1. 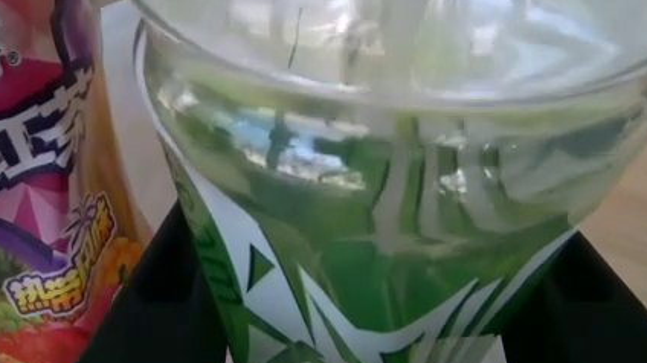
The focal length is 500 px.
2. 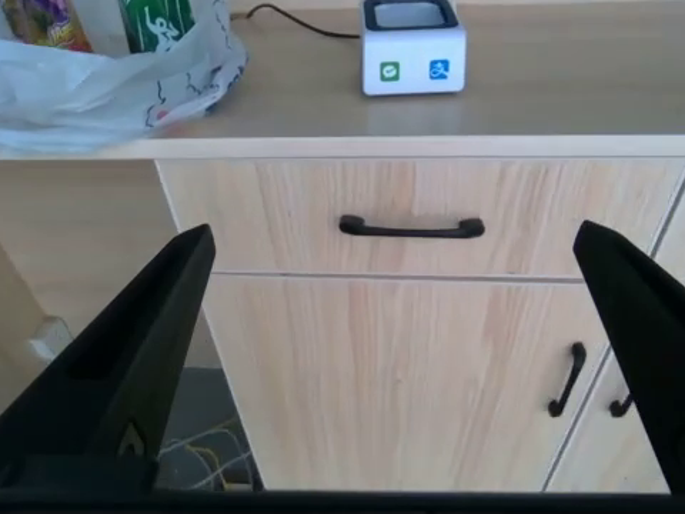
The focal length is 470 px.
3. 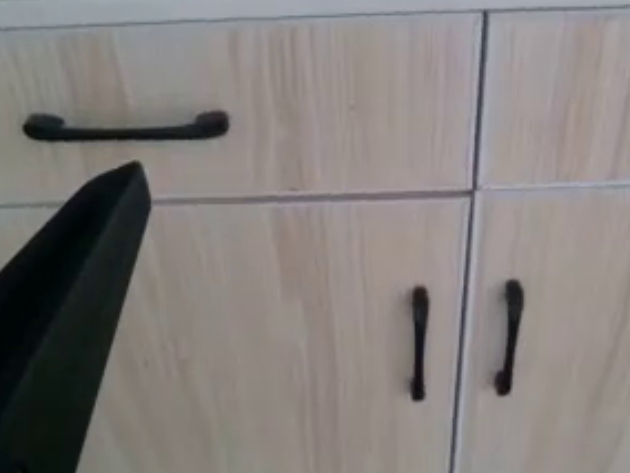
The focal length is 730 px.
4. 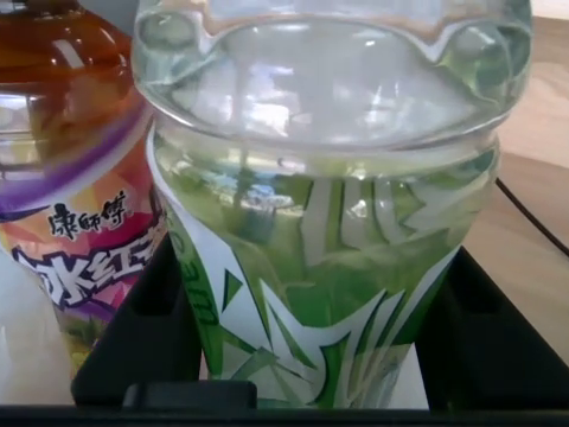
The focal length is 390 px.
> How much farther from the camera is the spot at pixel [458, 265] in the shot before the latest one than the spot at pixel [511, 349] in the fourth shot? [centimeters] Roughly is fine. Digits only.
45
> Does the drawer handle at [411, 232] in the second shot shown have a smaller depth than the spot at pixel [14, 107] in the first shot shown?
No.
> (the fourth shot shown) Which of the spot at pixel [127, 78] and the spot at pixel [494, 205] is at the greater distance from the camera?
spot at pixel [494, 205]
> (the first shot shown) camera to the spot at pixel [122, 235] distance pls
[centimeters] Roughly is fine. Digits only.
14
